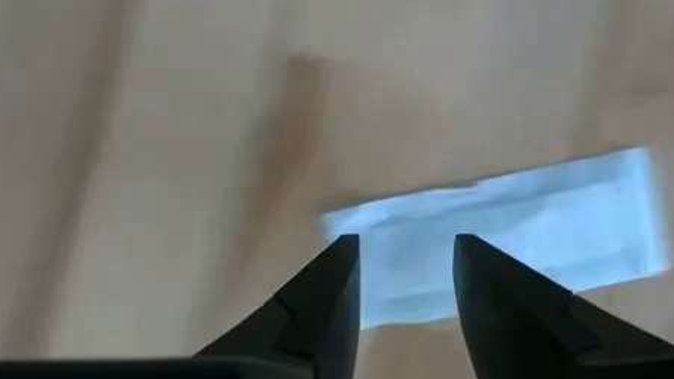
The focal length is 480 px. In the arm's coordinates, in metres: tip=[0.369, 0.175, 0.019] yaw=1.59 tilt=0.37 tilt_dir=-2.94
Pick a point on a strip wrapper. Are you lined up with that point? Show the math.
Strip wrapper: pixel (508, 232)
Where the gripper would land: (412, 234)
Error right in the picture ≈ 0.027 m
Error up in the picture ≈ 0.001 m
Picture right, in the arm's axes = (cos(yaw), sin(yaw)) = (cos(1.59), sin(1.59)) = (-0.019, 1.000)
Picture up, in the arm's axes = (-sin(yaw), cos(yaw)) = (-1.000, -0.019)
Move = error right × picture right + error up × picture up = 0.027 × (-0.019, 1.000) + 0.001 × (-1.000, -0.019) = (-0.002, 0.027) m
New position = tip + move = (0.369, 0.175) + (-0.002, 0.027) = (0.367, 0.202) m
Distance to move = √((-0.002)² + 0.027²) = 0.027 m
Lined up (within 0.02 m)? 0.027 ≥ 0.02, so no
